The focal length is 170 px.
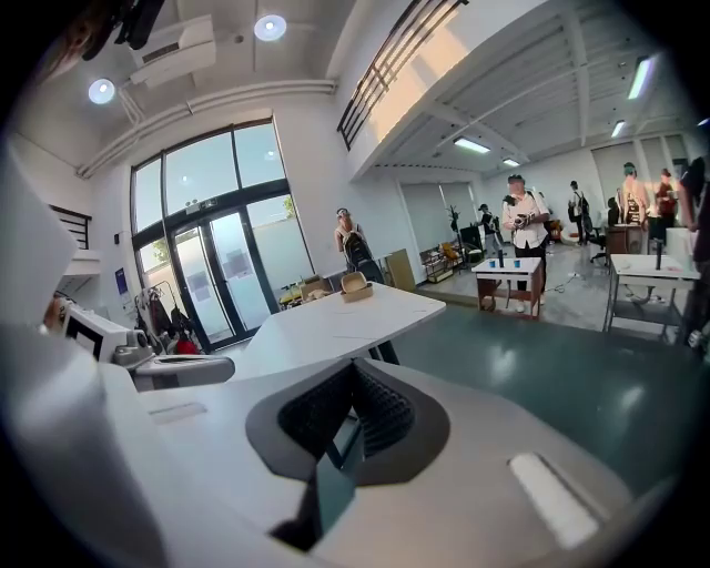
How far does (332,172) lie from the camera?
10.078ft

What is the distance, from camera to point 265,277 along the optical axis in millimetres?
3041

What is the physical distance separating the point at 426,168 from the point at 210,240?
5.352 meters

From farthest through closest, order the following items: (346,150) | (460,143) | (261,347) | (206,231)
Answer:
(346,150)
(206,231)
(460,143)
(261,347)

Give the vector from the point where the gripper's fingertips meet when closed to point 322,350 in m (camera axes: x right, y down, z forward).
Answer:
(-0.087, 0.155, 0.355)

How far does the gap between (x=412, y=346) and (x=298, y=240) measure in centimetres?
277.5

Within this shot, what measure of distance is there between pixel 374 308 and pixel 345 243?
1.654 m

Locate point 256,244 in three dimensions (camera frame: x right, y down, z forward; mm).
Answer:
(-1905, -660, 2974)

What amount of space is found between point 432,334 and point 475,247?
353.1cm

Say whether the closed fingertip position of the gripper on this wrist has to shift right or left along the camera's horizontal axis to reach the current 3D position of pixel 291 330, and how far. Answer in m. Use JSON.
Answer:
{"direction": "left", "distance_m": 0.266}

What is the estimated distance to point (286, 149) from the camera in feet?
9.108

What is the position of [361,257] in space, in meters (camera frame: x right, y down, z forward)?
(0.085, -0.277, 2.237)

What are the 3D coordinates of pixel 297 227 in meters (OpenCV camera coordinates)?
(-1.141, -1.015, 3.205)

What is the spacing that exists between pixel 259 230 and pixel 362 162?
2.308m

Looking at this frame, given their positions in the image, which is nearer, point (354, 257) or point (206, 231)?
point (354, 257)

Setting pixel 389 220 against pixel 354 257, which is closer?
pixel 354 257

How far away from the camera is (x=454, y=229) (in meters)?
3.957

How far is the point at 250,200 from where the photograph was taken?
281.7cm

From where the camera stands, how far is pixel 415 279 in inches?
149.36

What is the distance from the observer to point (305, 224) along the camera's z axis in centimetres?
301.3

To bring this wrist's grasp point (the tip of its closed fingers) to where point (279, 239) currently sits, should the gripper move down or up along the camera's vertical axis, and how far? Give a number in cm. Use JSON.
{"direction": "up", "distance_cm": 83.1}

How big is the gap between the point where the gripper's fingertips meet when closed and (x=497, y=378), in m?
1.384

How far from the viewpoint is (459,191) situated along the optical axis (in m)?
4.355

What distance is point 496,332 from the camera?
1247 millimetres

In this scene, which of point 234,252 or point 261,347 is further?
point 234,252

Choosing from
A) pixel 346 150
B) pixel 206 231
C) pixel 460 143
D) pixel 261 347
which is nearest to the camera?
pixel 261 347

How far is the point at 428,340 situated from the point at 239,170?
434.2cm
